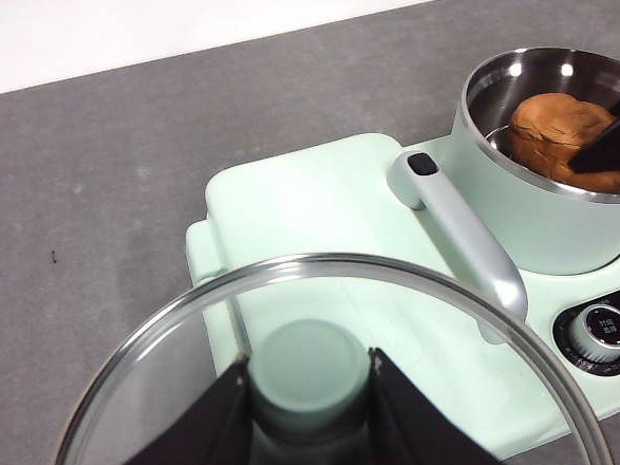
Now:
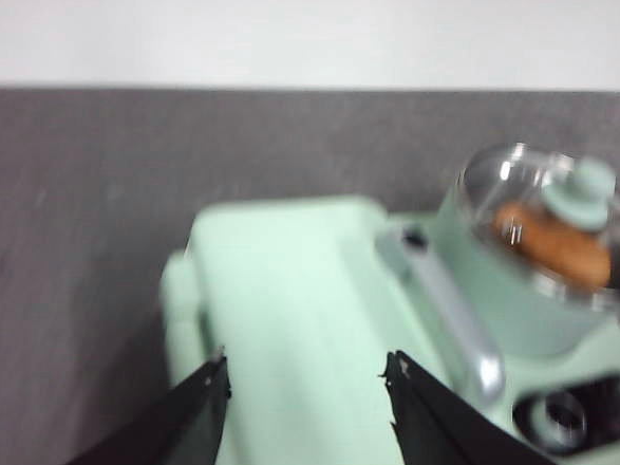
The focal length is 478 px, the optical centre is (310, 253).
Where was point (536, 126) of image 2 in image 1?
[577, 11]
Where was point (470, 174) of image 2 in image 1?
[478, 83]
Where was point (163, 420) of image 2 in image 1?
on the gripper
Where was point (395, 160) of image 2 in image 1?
[418, 82]
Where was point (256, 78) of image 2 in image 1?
[262, 26]
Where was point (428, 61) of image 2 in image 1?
out of view
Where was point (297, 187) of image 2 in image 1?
[316, 133]
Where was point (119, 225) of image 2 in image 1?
[151, 202]
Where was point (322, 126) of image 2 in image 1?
[337, 62]
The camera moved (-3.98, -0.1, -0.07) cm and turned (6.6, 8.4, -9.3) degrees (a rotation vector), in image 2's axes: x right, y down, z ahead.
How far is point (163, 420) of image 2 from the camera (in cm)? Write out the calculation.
Match in image 1: it moves with the camera, so can't triangulate
Depth: about 8.8 cm
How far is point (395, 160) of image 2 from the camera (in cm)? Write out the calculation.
Match in image 1: (418, 82)
Lens distortion: small
Corrected for the turn = (418, 82) rotated by (-6.6, -8.4, 9.3) degrees = (364, 158)
Shift in x = 364 - 395 = -31 px
Pixels from centre = 364 - 310 = 54 px
Depth = (focal length * move right - pixels from centre * move ahead) / shift = (478 * (-3.98) - 54 * (-0.07)) / (-31) = (-1902.44 - (-3.78)) / (-31) = -1898.66 / (-31) = 61.2 cm
